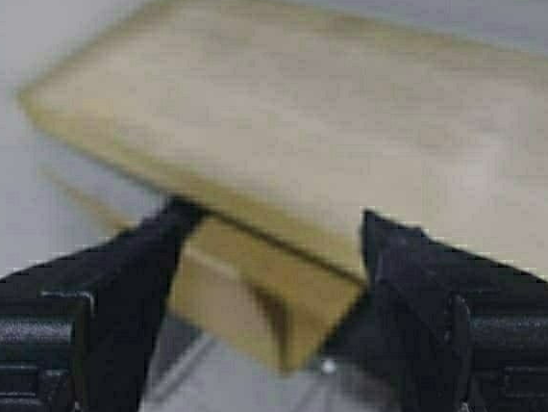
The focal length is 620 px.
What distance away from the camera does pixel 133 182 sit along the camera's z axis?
1.482m

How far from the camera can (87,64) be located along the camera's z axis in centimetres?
122.6

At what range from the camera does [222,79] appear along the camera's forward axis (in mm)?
1123

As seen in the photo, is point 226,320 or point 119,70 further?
point 119,70

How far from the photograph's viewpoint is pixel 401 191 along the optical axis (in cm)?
85.4

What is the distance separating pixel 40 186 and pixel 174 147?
440 mm

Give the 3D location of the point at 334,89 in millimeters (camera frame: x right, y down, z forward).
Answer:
(102, -199, 1050)

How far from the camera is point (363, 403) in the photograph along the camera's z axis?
136.5cm

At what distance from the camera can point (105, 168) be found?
1396 millimetres

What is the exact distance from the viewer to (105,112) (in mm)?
1104

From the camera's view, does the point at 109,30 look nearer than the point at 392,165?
No

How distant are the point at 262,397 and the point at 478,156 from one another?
31.37 inches

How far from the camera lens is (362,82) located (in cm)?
105.0

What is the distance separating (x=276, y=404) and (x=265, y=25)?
820mm

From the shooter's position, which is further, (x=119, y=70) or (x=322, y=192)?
(x=119, y=70)

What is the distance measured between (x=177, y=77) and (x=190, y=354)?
2.299ft

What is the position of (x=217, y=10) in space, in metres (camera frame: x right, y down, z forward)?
(-0.119, -0.415, 1.311)

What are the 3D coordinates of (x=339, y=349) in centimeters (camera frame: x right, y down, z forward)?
(15.4, 33.6, 145.7)

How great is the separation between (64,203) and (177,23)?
1.502 ft

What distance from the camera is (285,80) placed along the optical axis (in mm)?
1091

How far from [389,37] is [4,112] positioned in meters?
0.731
